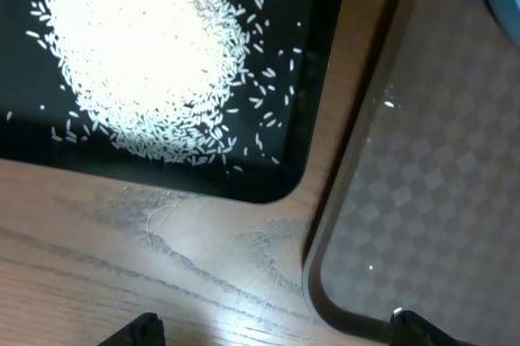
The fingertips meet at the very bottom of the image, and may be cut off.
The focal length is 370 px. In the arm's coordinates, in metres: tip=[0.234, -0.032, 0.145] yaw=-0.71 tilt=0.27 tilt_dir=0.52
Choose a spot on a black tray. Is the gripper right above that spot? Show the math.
Black tray: pixel (14, 82)
Where the gripper would land: (251, 206)
Error right in the image ≈ -0.144 m
Error up in the image ≈ 0.079 m
Image right, in the arm's axes = (cos(yaw), sin(yaw)) = (cos(-0.71), sin(-0.71)) = (0.758, -0.652)
Image up, in the arm's axes = (-sin(yaw), cos(yaw)) = (0.652, 0.758)
Move = error right × image right + error up × image up = -0.144 × (0.758, -0.652) + 0.079 × (0.652, 0.758) = (-0.058, 0.154) m
Target = tip + move = (0.234, -0.032) + (-0.058, 0.154) = (0.176, 0.122) m
Distance to move = √((-0.058)² + 0.154²) = 0.165 m
Lined up (within 0.02 m)? 0.165 ≥ 0.02, so no
